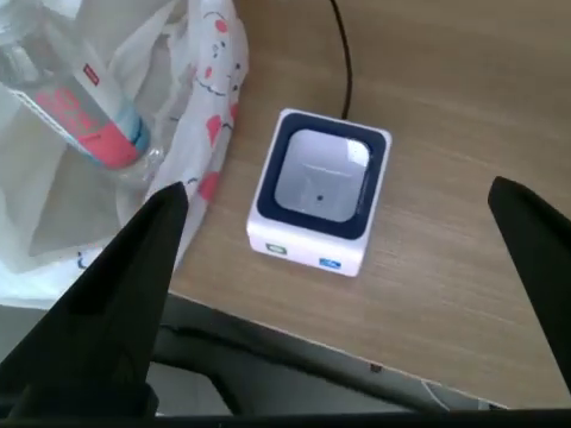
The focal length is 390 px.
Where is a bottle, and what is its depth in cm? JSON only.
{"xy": [46, 64], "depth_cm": 22.4}
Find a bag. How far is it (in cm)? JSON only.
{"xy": [36, 207], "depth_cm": 34.0}
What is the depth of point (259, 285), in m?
0.33
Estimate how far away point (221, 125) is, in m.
0.31
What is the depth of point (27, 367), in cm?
6.2
